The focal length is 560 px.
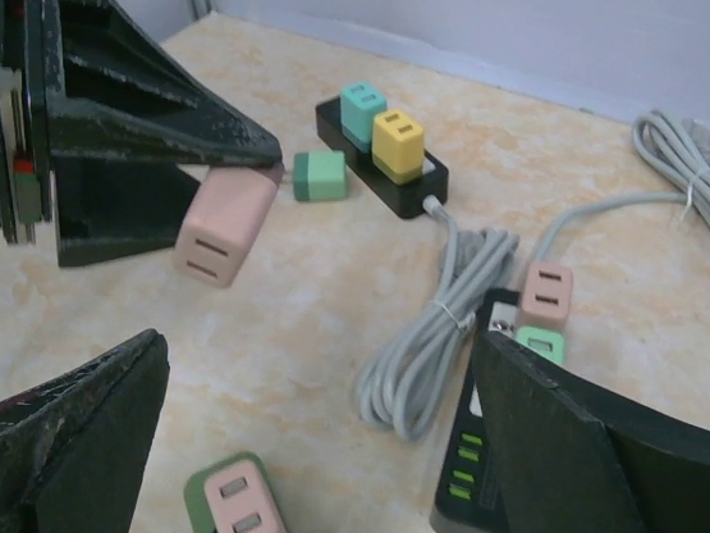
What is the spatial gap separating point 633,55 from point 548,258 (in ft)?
0.782

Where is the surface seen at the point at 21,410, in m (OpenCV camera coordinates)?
(-0.055, 0.024, 0.088)

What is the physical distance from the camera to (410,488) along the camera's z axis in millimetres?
322

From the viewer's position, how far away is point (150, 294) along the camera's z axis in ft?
1.402

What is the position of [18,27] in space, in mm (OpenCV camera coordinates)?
(-115, -82, 184)

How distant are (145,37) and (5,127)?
64mm

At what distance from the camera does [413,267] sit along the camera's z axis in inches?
17.08

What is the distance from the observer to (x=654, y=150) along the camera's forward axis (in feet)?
1.639

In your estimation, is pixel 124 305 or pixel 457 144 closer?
pixel 124 305

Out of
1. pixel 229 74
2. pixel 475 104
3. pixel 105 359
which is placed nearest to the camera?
pixel 105 359

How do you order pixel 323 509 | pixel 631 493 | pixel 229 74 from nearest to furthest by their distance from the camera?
pixel 631 493
pixel 323 509
pixel 229 74

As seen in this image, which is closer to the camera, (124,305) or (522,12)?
(124,305)

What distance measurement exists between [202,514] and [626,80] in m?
0.527

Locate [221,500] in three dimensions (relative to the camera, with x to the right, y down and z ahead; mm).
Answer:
(-60, 105, 247)

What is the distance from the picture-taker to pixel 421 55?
0.639 m

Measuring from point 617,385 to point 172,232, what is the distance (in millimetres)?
291

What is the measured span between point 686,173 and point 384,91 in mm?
302

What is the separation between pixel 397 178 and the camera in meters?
0.445

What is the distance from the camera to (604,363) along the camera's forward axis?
0.370m

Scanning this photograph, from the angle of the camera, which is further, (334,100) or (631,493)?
(334,100)

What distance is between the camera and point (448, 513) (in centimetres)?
28.3

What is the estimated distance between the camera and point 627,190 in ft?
1.574

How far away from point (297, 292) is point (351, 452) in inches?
5.23
